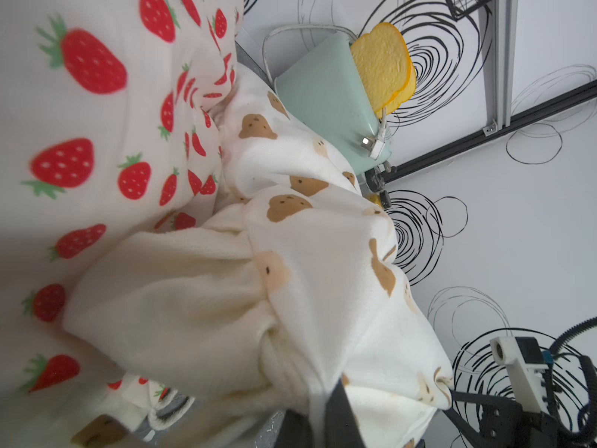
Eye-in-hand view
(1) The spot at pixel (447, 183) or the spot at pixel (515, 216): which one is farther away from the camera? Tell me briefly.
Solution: That's the spot at pixel (447, 183).
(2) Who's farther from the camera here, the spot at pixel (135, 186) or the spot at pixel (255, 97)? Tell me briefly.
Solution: The spot at pixel (255, 97) is deeper.
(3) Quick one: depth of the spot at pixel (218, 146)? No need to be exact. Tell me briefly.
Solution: It's roughly 23 centimetres from the lens.
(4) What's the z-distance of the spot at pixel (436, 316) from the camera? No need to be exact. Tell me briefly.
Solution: Roughly 67 centimetres.
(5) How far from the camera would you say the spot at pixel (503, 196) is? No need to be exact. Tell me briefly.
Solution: The spot at pixel (503, 196) sits about 65 centimetres away.
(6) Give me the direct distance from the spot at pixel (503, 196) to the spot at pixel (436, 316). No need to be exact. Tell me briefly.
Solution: roughly 36 centimetres
